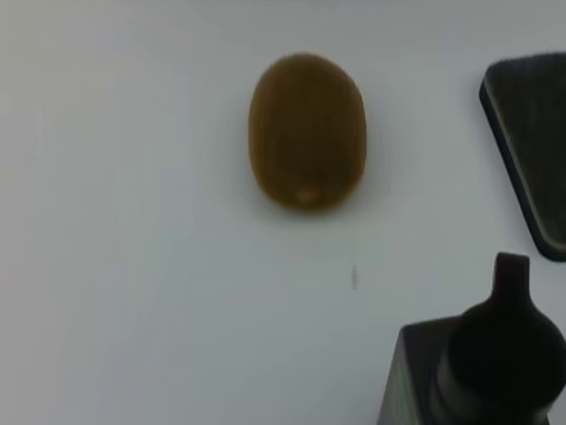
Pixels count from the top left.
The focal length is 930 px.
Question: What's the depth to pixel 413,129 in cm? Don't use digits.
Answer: forty-five centimetres

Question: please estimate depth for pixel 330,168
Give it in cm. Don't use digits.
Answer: forty-one centimetres

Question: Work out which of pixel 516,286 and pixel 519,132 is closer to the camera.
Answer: pixel 516,286

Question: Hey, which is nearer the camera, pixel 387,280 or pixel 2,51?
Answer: pixel 387,280

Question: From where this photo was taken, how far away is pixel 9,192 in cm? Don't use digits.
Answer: forty-four centimetres

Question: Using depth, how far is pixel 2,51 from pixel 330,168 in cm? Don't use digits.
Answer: nineteen centimetres

